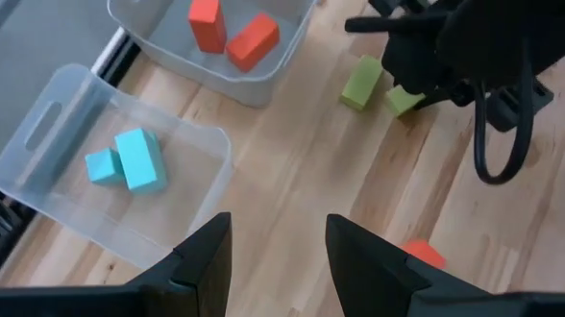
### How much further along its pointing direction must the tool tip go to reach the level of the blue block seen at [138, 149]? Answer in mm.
Around 204 mm forward.

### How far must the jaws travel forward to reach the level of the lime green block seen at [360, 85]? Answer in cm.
Still 27.1 cm.

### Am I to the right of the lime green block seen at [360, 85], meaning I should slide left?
No.

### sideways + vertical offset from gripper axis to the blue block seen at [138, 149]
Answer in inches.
The alignment correction needed for the blue block seen at [138, 149] in the tool frame is 5.2 in left and 1.0 in down.

